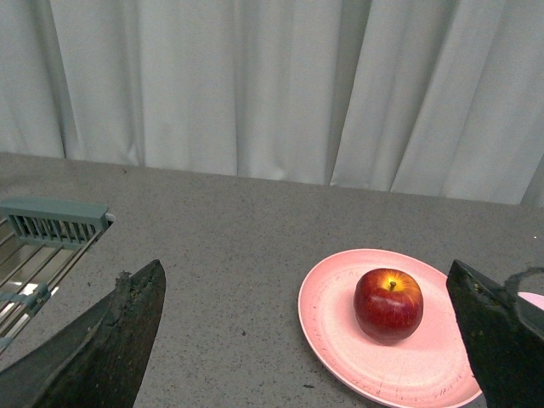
Q1. Suppose the robot wants the apple at <388, 299> dead centre in its view. Should it rotate the camera left or right?
A1. right

Q2. Should the operator aim the camera further right or left to push the plate at <422, 371> out of the frame sooner?
A2. left

